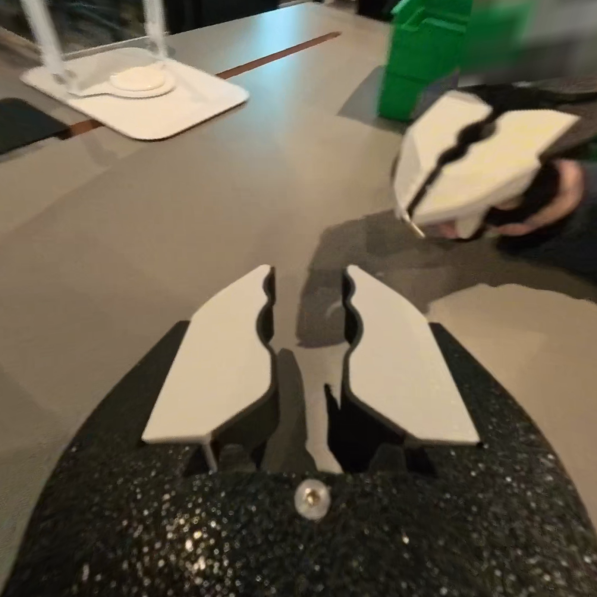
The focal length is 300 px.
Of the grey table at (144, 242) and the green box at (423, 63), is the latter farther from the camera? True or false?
true
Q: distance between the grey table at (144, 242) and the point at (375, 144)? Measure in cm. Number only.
27.0
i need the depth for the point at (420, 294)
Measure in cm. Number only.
22.3
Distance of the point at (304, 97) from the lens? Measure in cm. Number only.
39.5
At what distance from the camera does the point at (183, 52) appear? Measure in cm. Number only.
44.8
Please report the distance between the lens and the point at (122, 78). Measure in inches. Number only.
14.1
